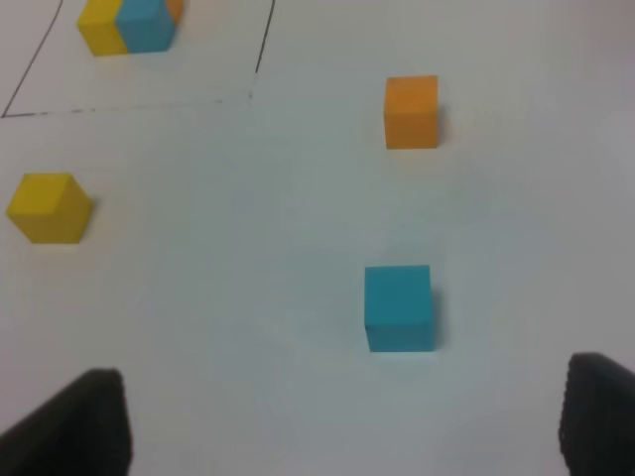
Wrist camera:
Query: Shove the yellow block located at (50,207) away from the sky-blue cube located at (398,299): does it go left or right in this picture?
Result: Left
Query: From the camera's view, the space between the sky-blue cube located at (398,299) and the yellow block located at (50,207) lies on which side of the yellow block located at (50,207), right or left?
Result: Right
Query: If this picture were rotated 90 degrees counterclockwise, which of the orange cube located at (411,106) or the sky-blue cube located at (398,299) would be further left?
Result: The orange cube
